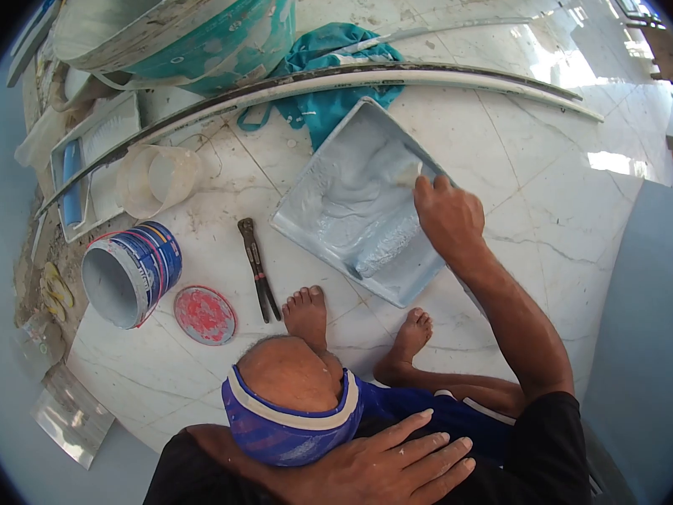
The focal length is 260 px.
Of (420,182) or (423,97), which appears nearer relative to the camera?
(420,182)

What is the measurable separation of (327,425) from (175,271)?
0.50 m

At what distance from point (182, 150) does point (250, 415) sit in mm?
450

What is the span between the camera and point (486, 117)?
0.47 meters

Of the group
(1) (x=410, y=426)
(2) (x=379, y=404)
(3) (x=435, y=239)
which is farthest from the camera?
(2) (x=379, y=404)

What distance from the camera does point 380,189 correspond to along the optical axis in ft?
1.62

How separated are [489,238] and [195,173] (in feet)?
2.20

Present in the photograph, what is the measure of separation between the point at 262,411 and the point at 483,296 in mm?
287

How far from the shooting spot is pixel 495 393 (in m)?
0.34

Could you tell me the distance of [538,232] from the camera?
0.57 m

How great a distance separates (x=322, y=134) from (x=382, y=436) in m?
0.47

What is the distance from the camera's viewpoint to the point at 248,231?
1.683ft

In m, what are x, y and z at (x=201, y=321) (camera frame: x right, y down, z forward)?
(-0.344, 0.171, 0.577)

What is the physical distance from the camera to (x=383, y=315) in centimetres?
60.8

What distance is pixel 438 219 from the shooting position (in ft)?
1.01

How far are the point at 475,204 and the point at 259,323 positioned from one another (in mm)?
529

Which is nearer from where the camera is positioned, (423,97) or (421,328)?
(423,97)

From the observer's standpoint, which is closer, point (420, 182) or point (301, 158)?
point (420, 182)

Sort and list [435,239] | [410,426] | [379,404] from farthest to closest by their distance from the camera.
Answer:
1. [379,404]
2. [435,239]
3. [410,426]

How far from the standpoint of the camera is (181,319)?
574 millimetres

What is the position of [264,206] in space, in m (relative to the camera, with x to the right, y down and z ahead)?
(-0.146, -0.094, 0.513)

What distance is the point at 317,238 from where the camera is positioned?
51.6 centimetres

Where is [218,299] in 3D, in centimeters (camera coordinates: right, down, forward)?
(-27.9, 10.8, 56.3)
